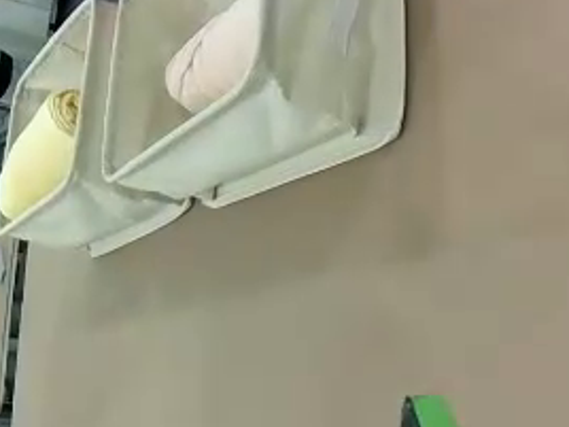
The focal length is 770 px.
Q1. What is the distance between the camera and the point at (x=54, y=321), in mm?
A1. 1071mm

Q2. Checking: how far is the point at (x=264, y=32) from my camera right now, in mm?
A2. 482mm

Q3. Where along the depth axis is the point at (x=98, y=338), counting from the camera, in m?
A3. 0.927m

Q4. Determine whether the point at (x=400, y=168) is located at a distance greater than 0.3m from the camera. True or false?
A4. True

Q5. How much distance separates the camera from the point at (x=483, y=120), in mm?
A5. 488mm

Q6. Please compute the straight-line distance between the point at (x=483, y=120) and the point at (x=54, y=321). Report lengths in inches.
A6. 30.4in

